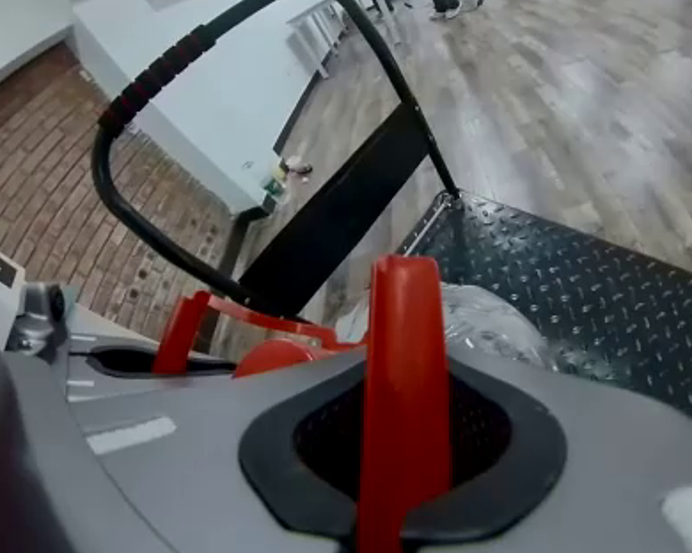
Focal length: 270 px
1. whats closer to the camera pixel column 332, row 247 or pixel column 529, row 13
pixel column 332, row 247
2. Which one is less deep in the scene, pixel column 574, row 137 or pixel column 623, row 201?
pixel column 623, row 201
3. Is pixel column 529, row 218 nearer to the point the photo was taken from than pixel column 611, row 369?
No
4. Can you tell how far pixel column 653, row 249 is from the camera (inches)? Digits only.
16.8
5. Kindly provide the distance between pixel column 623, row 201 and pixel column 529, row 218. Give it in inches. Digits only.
15.4
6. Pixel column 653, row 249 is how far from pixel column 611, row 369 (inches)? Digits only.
16.9
